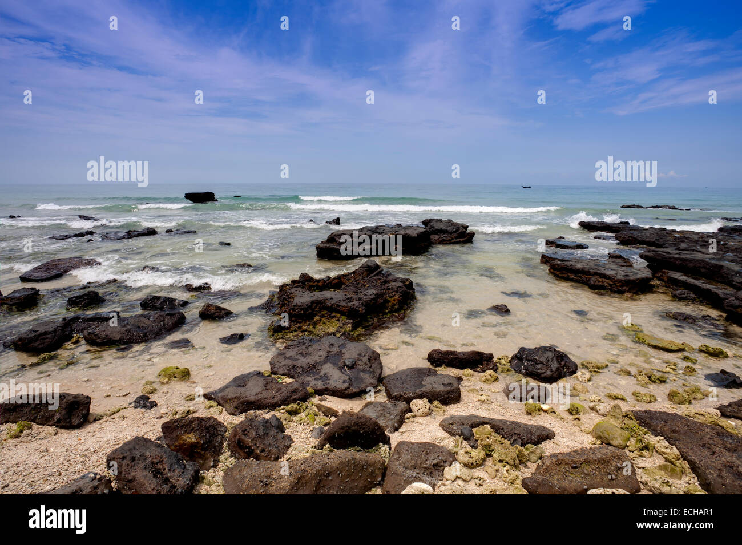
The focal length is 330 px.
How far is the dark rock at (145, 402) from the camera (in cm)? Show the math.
Edges: (130, 403), (156, 405)
Physical size ~ 36.8 cm
Size in pixels = sqrt((156 - 130)**2 + (405 - 403)**2) = 26 px
Depth = focal length * physical size / size in pixels = 330 * 36.8 / 26 = 467.1 cm
